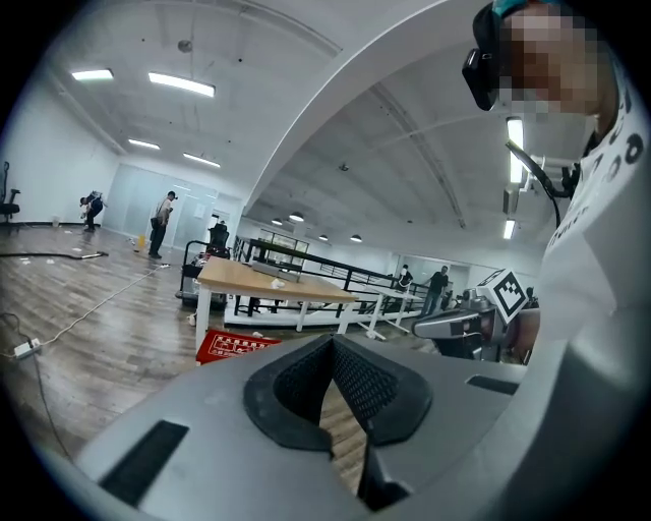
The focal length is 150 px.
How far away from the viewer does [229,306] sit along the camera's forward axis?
5.674 feet

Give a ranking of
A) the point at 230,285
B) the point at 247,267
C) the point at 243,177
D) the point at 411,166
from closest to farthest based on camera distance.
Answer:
the point at 230,285, the point at 247,267, the point at 411,166, the point at 243,177

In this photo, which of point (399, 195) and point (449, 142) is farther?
point (399, 195)

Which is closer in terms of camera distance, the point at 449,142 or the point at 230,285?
the point at 230,285

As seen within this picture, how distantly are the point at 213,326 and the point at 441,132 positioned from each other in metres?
4.171

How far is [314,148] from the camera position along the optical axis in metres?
3.381

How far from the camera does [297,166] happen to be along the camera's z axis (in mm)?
4338

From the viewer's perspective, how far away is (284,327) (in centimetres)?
183.7

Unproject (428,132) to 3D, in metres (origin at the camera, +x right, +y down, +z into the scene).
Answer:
(1.643, -2.079, 1.846)

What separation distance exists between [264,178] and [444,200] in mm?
4764

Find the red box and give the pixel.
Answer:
(235,345)

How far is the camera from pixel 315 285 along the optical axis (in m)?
1.371

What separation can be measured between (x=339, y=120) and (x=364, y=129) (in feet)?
1.725

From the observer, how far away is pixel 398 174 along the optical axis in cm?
350.7

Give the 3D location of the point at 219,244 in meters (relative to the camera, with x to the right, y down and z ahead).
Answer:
(-2.850, -0.353, 3.485)

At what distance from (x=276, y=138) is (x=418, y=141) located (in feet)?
10.729

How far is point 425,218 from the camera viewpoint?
5.279 metres

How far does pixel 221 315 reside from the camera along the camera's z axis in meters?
1.597
